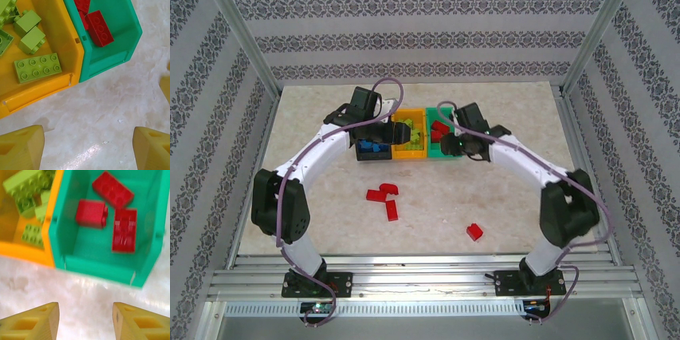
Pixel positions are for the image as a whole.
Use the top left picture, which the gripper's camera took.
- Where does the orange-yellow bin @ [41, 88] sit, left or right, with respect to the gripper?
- Left, judging by the image.
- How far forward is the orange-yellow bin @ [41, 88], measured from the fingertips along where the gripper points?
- The orange-yellow bin @ [41, 88]: 112 millimetres.
